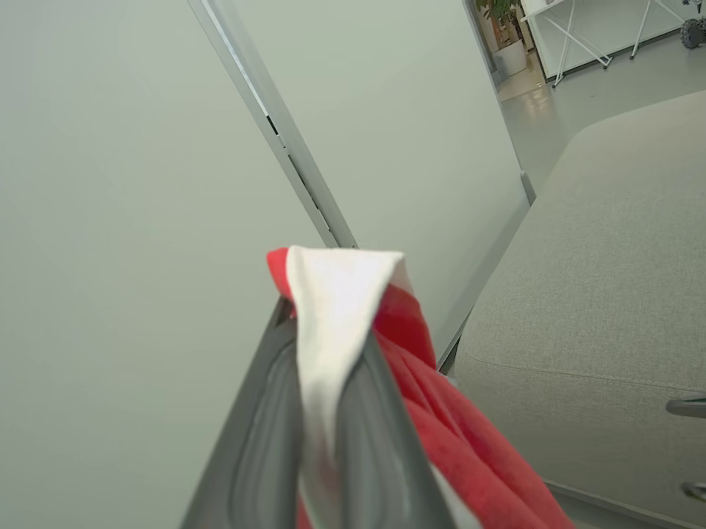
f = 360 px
Q: Please identify which of pixel (421,259) and pixel (193,260) is nearest the camera.
A: Looks like pixel (193,260).
Q: Please identify which of pixel (704,311) and pixel (612,34) is nearest the camera.
A: Looks like pixel (704,311).
Q: Please identify which of pixel (149,239) and pixel (656,136) is nearest the camera.
A: Looks like pixel (149,239).
Q: Kindly provide the distance between pixel (149,239) and pixel (421,259).
A: It comes to 69.3cm.
Q: What distance separates pixel (126,26) from the camera?
A: Maybe 49.0cm.
